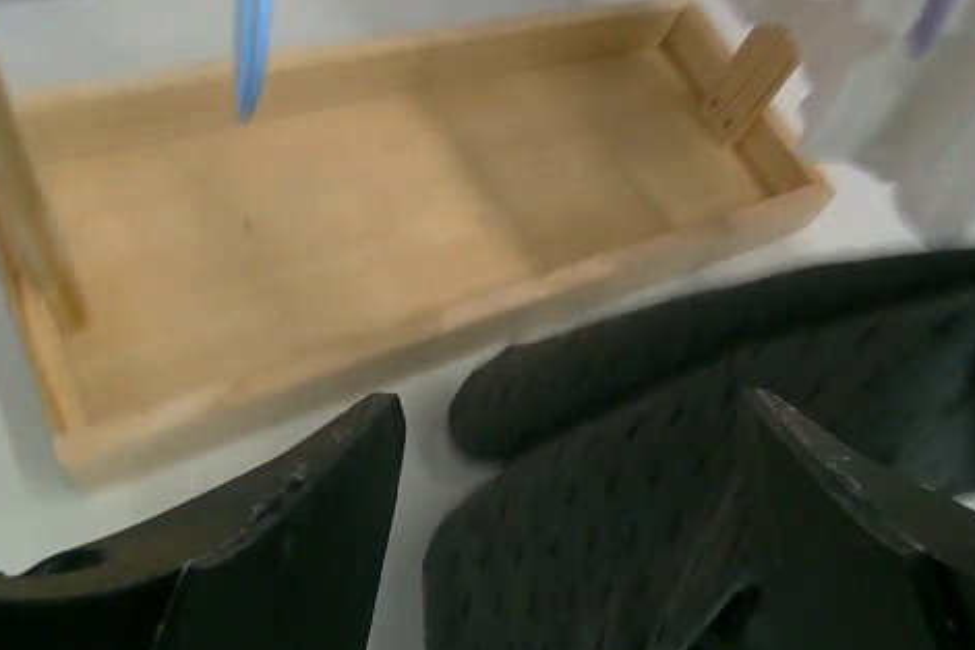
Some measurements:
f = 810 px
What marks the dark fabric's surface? Rows of small dark dimples
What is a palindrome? A palindrome is a word or phrase that reads the same forwards and backwards.
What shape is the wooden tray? Rectangular
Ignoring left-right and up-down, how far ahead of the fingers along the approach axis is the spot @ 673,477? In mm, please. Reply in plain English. The spot @ 673,477 is 39 mm ahead.
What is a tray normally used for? Holding
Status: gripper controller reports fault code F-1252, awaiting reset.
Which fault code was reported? The reported fault code is F-1252.
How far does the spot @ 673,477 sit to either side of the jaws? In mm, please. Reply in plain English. 34 mm to the right to line up with the spot @ 673,477.
